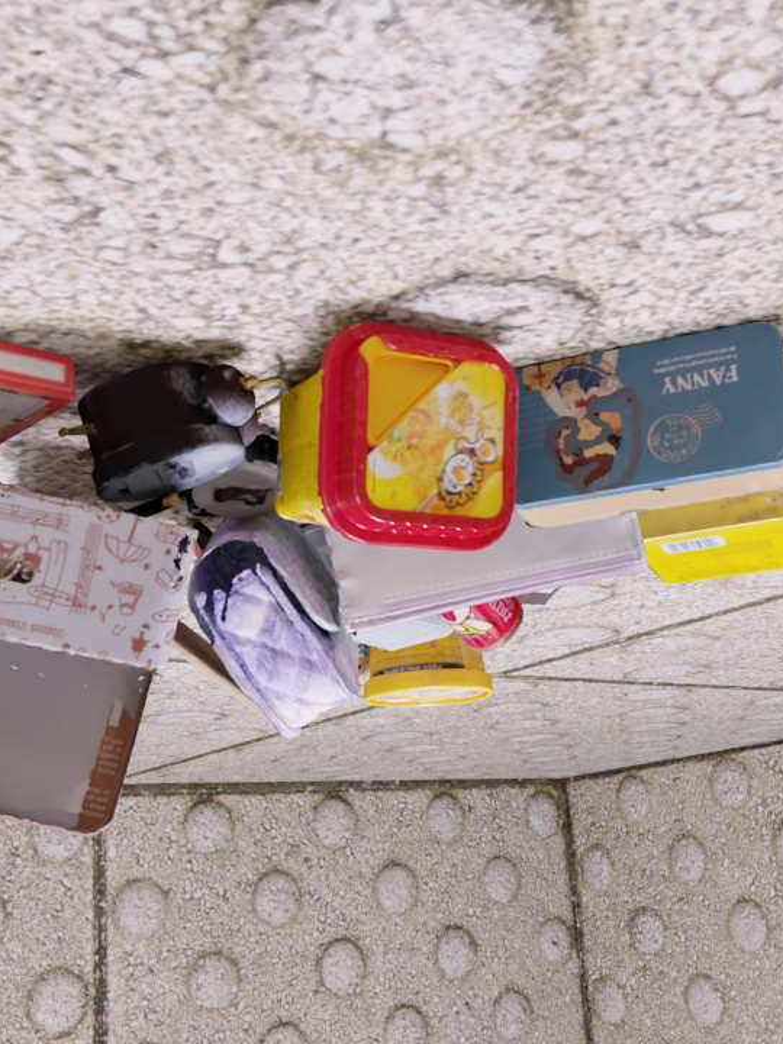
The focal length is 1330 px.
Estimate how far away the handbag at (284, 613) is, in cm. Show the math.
Edges: (221, 523), (329, 713)
Actual size ≈ 14.7 cm
Size in pixels = sqrt((329 - 221)^2 + (713 - 523)^2) = 219 px
Distance = focal length * actual size / size in pixels = 1330 * 14.7 / 219 = 89.3 cm
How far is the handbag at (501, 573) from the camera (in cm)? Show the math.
Edges: (337, 583), (638, 522)
Actual size ≈ 20.5 cm
Size in pixels = sqrt((638 - 337)^2 + (583 - 522)^2) = 307 px
Distance = focal length * actual size / size in pixels = 1330 * 20.5 / 307 = 88.8 cm
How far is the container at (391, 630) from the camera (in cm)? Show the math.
Edges: (299, 527), (447, 636)
Actual size ≈ 14.6 cm
Size in pixels = sqrt((447 - 299)^2 + (636 - 527)^2) = 184 px
Distance = focal length * actual size / size in pixels = 1330 * 14.6 / 184 = 105.5 cm
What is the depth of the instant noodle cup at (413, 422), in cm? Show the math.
Edges: (279, 436), (517, 436)
Actual size ≈ 13.1 cm
Size in pixels = 517 - 279 = 238 px
Distance = focal length * actual size / size in pixels = 1330 * 13.1 / 238 = 73.2 cm
